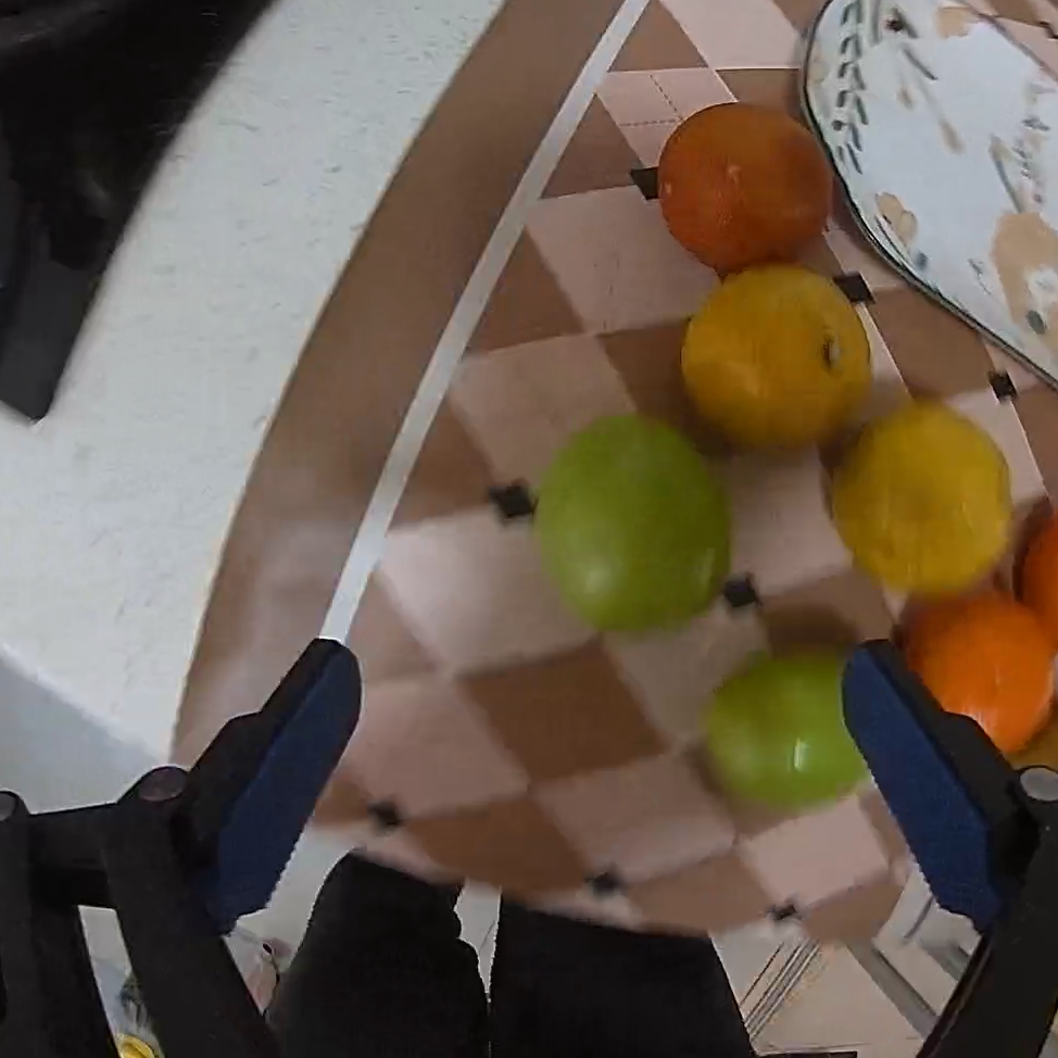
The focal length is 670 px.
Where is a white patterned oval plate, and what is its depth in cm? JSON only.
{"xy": [987, 184], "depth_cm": 23.6}
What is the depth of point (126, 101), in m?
0.179
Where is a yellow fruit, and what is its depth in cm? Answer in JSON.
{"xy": [777, 355], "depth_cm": 17.6}
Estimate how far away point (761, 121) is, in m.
0.177
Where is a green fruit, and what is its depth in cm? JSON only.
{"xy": [632, 523], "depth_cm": 17.5}
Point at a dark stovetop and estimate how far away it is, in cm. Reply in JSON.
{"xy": [118, 27], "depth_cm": 17.5}
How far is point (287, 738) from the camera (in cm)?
7.8
